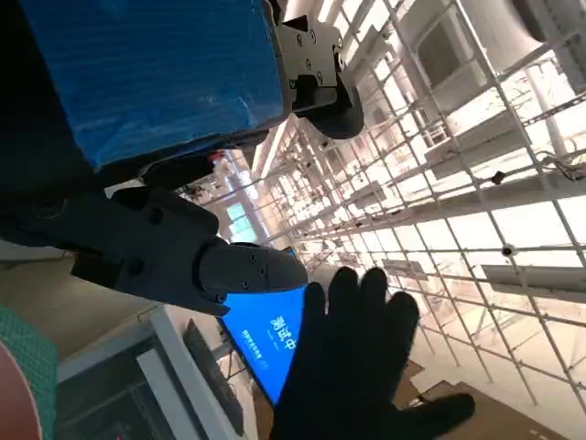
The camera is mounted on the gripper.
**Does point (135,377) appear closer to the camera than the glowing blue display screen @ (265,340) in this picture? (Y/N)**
Y.

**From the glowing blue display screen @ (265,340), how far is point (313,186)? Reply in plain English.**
485 cm or so.

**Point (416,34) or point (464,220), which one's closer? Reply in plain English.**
point (416,34)

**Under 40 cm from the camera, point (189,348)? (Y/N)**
N.

